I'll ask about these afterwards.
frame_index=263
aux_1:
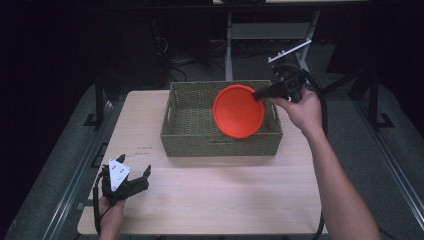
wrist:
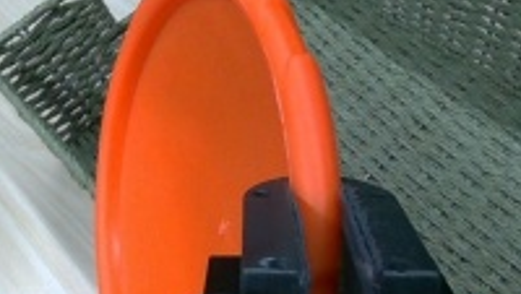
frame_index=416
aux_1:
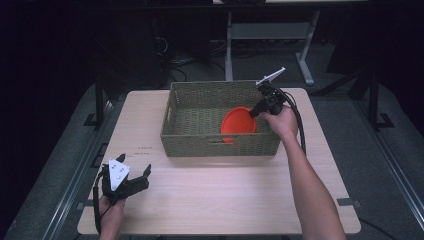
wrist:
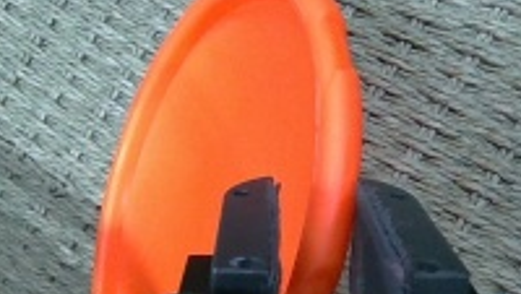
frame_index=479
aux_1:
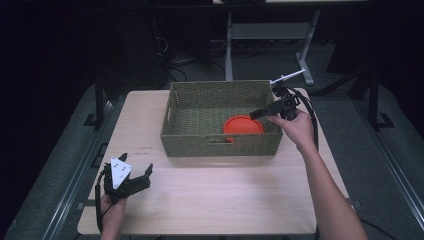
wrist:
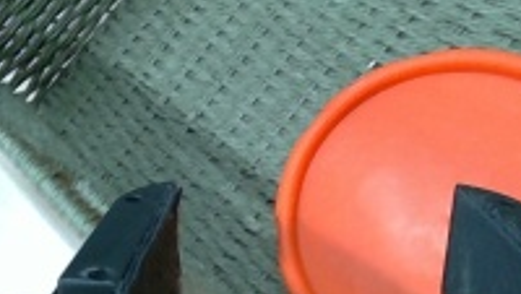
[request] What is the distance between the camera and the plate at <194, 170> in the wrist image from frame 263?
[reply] 21.0 cm
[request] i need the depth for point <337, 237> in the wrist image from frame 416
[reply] 9.4 cm
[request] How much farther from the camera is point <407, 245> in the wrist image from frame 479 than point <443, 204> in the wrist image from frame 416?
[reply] 3.3 cm
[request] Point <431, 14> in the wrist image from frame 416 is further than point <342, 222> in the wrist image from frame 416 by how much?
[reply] 12.7 cm
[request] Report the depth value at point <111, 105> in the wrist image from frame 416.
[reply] 24.6 cm
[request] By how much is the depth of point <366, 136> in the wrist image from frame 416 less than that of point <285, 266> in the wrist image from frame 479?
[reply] 3.3 cm
